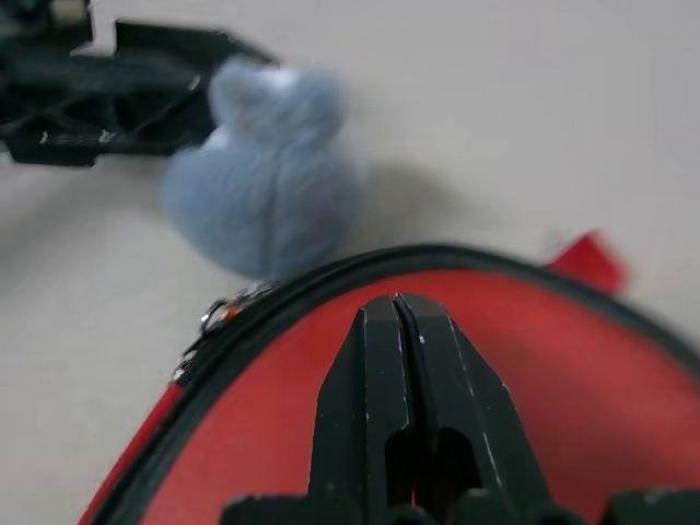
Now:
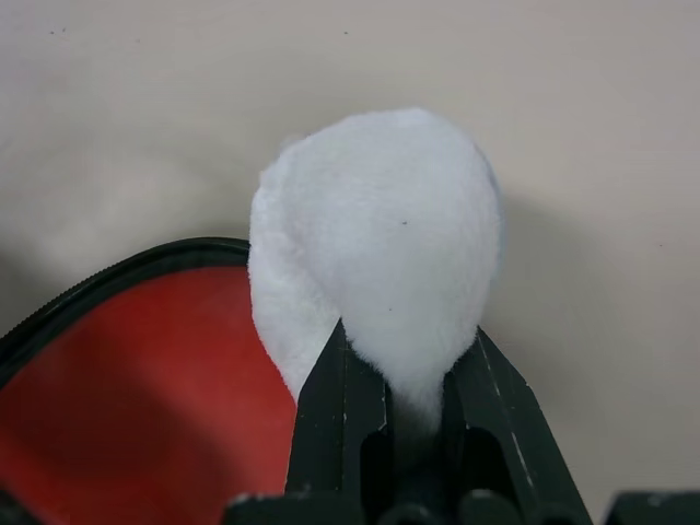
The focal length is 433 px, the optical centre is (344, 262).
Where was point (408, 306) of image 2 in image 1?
out of view
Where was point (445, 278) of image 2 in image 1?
out of view
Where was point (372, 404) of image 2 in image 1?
on the gripper
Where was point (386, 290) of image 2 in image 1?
out of view
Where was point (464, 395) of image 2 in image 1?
on the gripper
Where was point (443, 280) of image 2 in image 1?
out of view
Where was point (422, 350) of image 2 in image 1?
out of view
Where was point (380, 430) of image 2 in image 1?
on the gripper
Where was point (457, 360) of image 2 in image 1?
on the gripper
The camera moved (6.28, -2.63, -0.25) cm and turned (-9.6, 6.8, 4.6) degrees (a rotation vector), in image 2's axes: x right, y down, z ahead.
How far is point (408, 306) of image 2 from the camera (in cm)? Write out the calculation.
Match in image 1: out of view, so can't triangulate
Estimated depth ≈ 6.4 cm
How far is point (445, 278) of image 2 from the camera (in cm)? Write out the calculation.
Match in image 1: out of view, so can't triangulate
Estimated depth ≈ 6.5 cm
